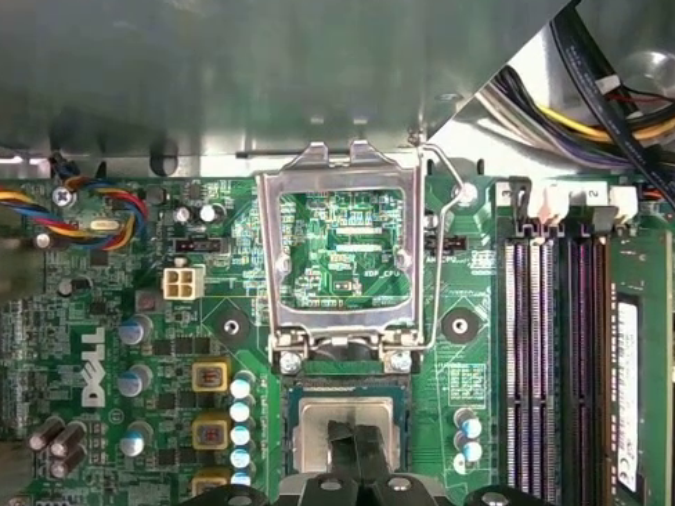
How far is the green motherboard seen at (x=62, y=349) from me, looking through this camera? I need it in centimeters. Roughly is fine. Roughly 18 cm.
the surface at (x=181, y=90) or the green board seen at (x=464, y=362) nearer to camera It's the surface at (x=181, y=90).
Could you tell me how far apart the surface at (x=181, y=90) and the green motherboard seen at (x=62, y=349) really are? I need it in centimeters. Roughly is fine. It comes to 12 cm.
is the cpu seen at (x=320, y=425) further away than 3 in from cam Yes.
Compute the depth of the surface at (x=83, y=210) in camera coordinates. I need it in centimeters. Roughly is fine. It's roughly 18 cm from the lens.
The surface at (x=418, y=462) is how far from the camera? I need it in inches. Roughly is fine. I'd say 7 in.
